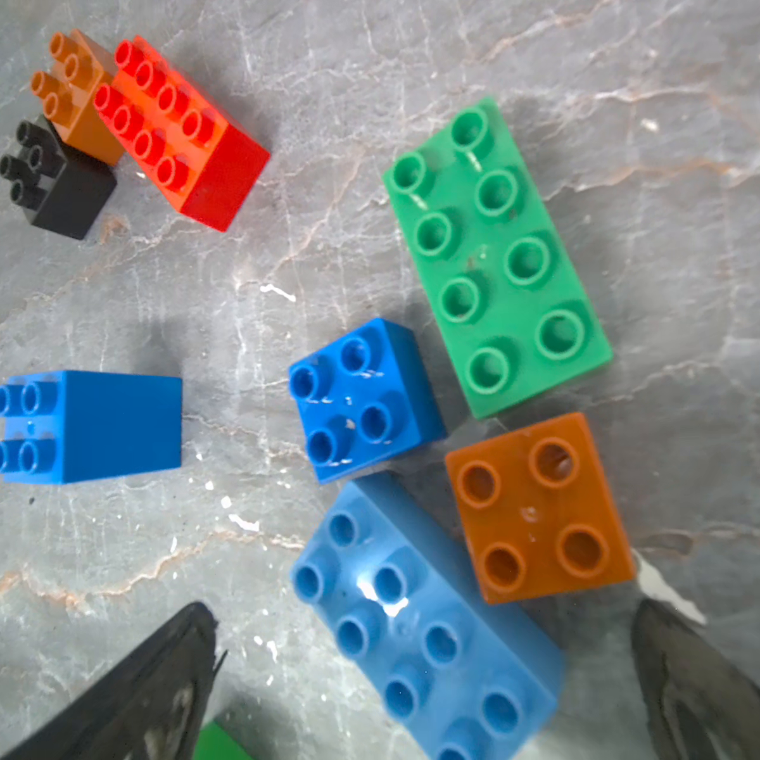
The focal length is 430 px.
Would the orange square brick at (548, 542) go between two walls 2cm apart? no
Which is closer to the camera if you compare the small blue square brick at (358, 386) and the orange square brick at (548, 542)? It looks like the orange square brick is nearer.
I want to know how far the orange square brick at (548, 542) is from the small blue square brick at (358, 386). I get 5.7cm.
